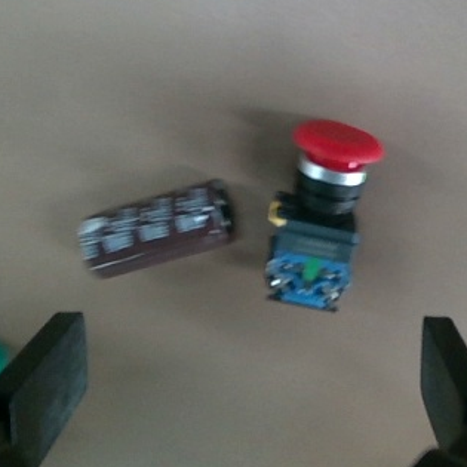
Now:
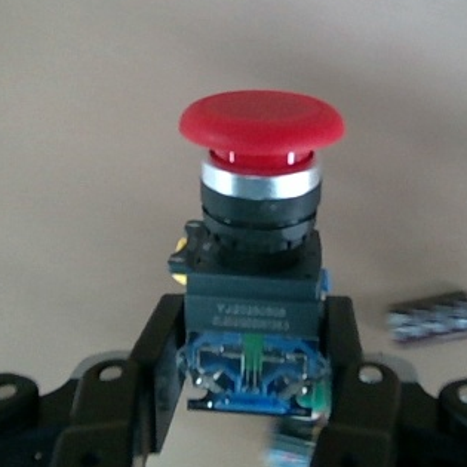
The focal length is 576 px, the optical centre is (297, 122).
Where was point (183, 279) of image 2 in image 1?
moved
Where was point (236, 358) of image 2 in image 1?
moved
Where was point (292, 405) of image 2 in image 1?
moved
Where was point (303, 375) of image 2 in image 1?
moved
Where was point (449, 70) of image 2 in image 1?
out of view
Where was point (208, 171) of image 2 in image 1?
moved
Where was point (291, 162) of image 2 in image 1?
moved
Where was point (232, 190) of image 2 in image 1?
moved
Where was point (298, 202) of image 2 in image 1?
moved
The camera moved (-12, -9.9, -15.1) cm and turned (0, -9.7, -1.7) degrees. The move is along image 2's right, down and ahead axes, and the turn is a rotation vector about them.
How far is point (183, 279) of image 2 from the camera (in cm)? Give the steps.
In image 1: it moved, so can't triangulate
Depth by eye ≈ 14.2 cm
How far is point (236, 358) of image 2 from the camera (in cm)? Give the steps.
In image 1: it moved, so can't triangulate
Depth by eye ≈ 14.3 cm
